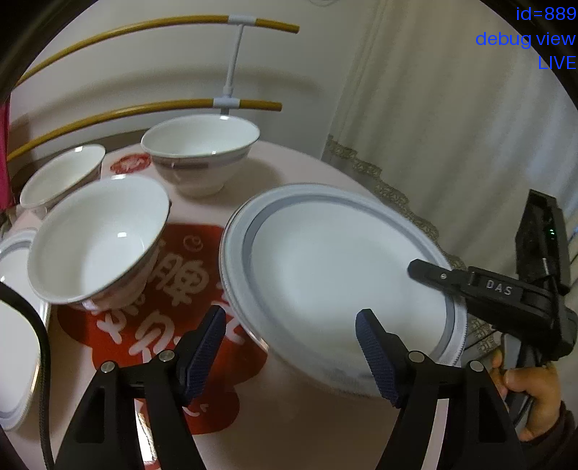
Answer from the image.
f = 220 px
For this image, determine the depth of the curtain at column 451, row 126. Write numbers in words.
sixty-seven centimetres
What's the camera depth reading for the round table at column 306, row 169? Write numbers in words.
twenty-eight centimetres
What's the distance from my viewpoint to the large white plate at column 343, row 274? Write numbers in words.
sixteen centimetres
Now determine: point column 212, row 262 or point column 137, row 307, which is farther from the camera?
point column 212, row 262
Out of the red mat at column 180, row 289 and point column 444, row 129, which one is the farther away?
point column 444, row 129
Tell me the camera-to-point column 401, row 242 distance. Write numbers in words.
twenty centimetres
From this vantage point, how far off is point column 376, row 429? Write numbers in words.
ten centimetres
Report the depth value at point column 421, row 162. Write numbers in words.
eighty-five centimetres
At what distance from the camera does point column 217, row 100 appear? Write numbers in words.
eighty-four centimetres
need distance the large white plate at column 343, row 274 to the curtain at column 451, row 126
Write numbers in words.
ninety-six centimetres
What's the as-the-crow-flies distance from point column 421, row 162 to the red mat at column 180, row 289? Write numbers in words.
one hundred six centimetres
